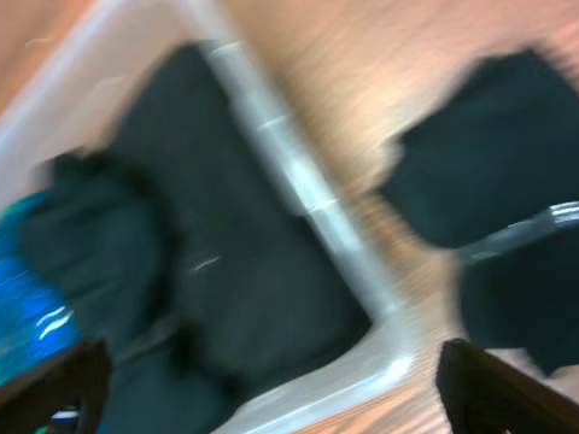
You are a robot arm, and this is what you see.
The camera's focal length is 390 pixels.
From where the picture was taken, the spot at (0, 330) is about 29.7 centimetres away.
distance from the spot at (537, 247) to the spot at (314, 415) is roughly 18.4 centimetres
The spot at (431, 264) lies at roughly 30.2 centimetres from the camera.
The camera is separated from the spot at (158, 34) by 27.3 centimetres.
The depth at the spot at (93, 308) is 25.0 centimetres.
Of the spot at (314, 415) and the spot at (460, 101), the camera is closer to the spot at (314, 415).
The distance between the lens and the spot at (537, 247) is 26.5 centimetres.
